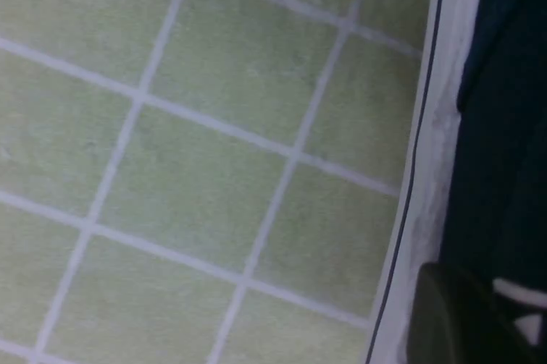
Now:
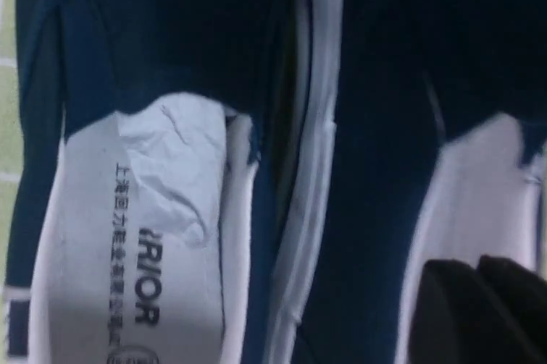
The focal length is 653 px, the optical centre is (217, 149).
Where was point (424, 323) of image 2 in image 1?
on the gripper
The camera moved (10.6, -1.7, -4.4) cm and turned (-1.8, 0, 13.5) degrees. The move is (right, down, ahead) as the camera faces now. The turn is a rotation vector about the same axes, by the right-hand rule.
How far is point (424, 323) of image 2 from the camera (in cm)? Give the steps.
Match in image 1: it moves with the camera, so can't triangulate
Depth by eye ≈ 11.2 cm
